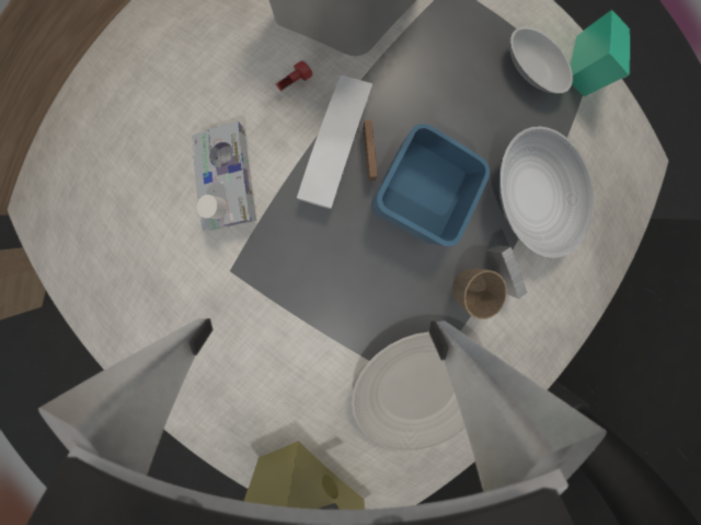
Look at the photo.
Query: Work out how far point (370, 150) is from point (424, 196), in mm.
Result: 74
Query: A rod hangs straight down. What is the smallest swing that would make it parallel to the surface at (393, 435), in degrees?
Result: 54
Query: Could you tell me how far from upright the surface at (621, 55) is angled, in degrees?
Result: 90
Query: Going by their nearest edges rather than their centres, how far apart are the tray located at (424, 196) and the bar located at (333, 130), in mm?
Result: 36
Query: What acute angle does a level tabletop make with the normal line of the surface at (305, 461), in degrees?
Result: 0
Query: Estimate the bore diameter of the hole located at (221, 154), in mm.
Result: 27
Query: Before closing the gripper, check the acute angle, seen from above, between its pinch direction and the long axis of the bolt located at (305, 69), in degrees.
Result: 38
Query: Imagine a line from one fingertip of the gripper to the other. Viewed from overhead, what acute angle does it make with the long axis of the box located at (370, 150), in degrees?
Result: 85
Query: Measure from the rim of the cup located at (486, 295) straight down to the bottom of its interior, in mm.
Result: 38
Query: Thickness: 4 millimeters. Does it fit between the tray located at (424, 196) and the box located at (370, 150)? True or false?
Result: true
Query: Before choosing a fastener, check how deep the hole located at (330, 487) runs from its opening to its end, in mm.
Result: 12
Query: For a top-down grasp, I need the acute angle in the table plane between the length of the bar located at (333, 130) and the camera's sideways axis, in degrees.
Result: 73
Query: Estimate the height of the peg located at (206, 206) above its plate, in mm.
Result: 25
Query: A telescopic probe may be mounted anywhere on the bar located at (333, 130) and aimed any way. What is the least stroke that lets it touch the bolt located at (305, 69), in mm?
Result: 31
